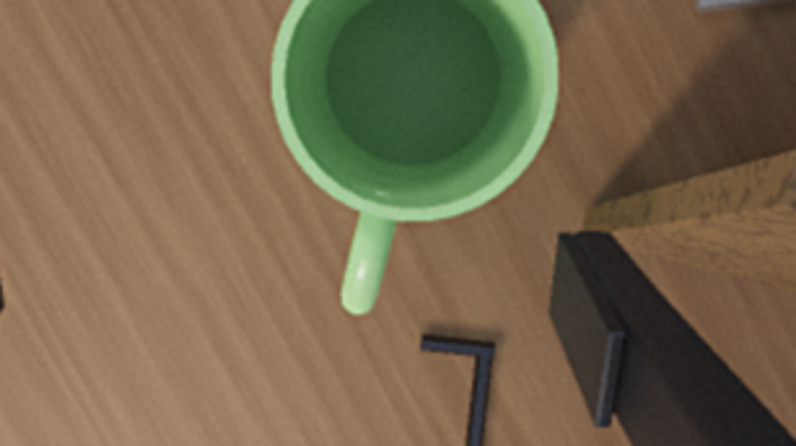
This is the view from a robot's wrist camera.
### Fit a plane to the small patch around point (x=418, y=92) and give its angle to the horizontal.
Approx. 0 deg.

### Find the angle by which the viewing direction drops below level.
Approx. 81 deg.

